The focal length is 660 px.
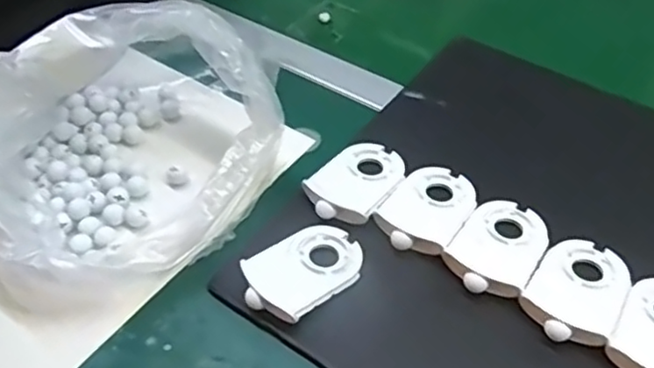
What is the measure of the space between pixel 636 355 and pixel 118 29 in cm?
41.4

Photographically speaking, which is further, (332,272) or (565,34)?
(565,34)

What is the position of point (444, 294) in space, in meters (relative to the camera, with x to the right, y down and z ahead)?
(0.081, 0.077, 0.461)

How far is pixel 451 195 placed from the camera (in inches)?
20.03

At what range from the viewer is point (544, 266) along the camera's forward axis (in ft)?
1.510

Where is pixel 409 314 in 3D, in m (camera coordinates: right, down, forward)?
(0.057, 0.090, 0.459)

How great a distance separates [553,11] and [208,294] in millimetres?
703

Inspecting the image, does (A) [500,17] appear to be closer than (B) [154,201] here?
No

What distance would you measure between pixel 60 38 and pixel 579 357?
421mm

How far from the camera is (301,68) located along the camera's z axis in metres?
0.655

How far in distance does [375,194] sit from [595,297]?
17.0 cm

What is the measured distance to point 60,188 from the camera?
512 mm

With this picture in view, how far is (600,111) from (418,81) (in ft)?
0.530

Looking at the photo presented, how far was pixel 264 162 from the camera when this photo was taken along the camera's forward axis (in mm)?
488

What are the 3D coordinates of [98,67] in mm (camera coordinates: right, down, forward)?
(-174, -88, 505)

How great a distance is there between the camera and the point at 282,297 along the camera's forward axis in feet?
1.445

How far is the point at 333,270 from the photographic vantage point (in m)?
0.463

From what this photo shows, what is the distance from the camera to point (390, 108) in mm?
600

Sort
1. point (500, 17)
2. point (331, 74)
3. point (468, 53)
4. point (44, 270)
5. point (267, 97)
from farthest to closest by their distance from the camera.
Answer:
1. point (500, 17)
2. point (331, 74)
3. point (468, 53)
4. point (267, 97)
5. point (44, 270)

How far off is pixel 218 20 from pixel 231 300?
197mm

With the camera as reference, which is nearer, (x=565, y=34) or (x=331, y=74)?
(x=331, y=74)

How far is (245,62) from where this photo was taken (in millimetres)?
487

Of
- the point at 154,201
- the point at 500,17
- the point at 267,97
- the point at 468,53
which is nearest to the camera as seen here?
the point at 267,97
